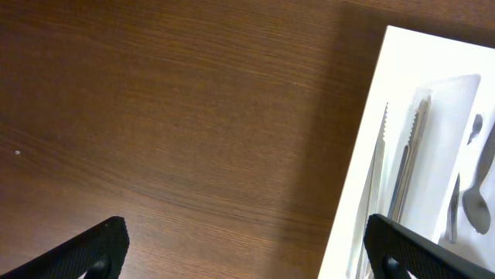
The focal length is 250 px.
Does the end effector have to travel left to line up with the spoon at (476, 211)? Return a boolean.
False
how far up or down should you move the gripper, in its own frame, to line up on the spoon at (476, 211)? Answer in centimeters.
Down: 11.5 centimetres
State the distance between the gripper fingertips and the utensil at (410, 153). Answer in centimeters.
25.1 centimetres
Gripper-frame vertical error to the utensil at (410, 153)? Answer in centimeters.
Down: 6.1 centimetres
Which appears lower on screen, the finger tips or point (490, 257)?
Point (490, 257)
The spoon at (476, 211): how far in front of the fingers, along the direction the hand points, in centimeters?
13.6 centimetres
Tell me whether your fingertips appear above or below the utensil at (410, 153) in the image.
Below
